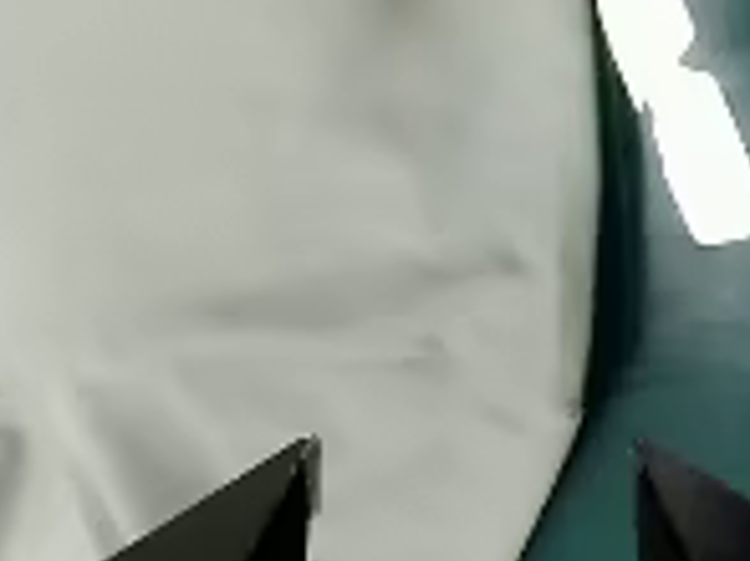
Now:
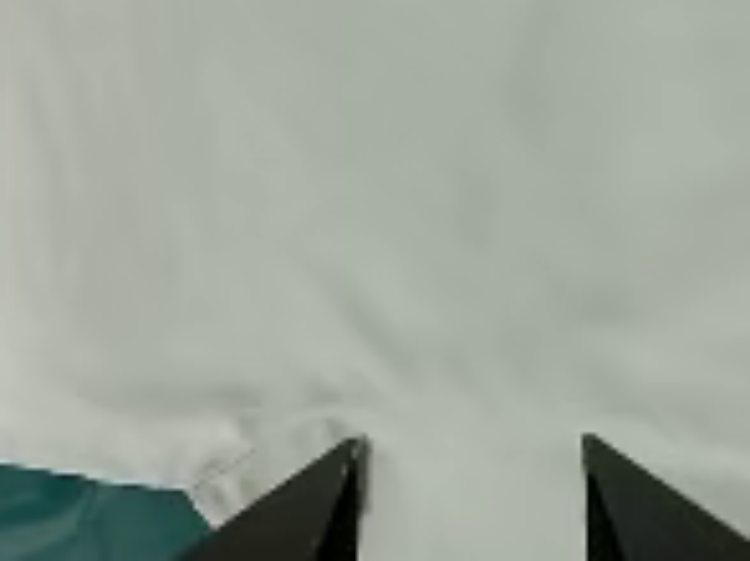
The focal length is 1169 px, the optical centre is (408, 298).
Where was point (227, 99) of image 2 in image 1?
out of view
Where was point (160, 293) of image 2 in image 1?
out of view
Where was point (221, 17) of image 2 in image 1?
out of view
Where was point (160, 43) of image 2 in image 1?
out of view
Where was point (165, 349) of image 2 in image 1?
out of view
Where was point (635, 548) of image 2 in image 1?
on the gripper
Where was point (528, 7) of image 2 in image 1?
out of view
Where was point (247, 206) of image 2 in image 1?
out of view
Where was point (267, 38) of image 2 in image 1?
out of view
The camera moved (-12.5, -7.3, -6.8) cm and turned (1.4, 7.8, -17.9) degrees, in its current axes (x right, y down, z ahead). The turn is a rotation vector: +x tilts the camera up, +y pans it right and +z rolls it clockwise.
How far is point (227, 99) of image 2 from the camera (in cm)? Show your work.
Same point in image 1: out of view, so can't triangulate
Depth by eye ~ 35.0 cm
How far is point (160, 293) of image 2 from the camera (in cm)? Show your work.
Same point in image 1: out of view, so can't triangulate
Depth by eye ~ 38.5 cm
